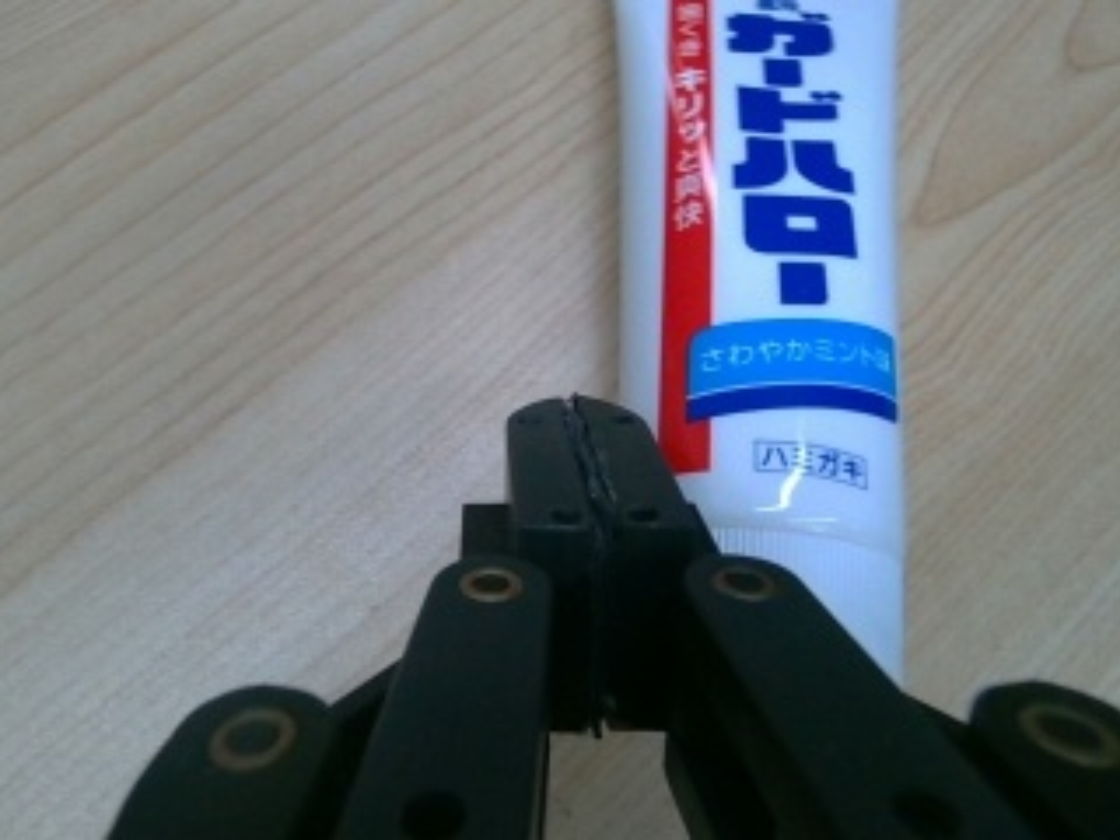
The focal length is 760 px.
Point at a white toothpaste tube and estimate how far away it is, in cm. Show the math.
Pixel: (761, 376)
Opposite edges: (623, 341), (892, 337)
Size in the image = √((892 − 623)² + (341 − 337)²) = 269 px
Real size ≈ 4.1 cm
Depth = focal length × real size / size in the image = 760 × 4.1 / 269 = 11.6 cm
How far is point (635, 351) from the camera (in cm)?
12.6
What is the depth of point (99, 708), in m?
0.119
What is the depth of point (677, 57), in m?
0.131
